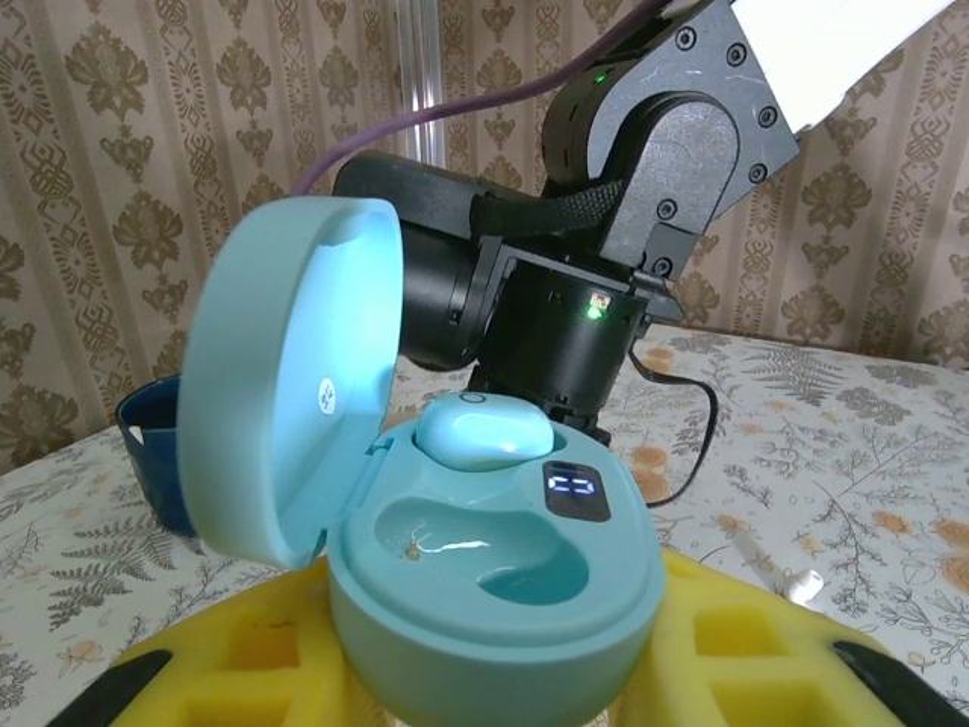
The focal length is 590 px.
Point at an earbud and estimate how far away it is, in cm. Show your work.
Position in the image: (473, 432)
Endpoints: (415, 432), (553, 432)
Size in pixels = 553 − 415 = 138 px
Real size ≈ 2.1 cm
Distance from the camera = focal length × real size ÷ size in pixels = 590 × 2.1 ÷ 138 = 9.0 cm
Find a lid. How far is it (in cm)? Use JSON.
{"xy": [300, 405], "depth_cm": 7.3}
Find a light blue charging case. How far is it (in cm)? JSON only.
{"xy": [495, 624], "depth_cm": 5.3}
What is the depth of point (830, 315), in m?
0.69
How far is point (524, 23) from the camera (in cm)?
74.7
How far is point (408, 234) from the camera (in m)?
0.21
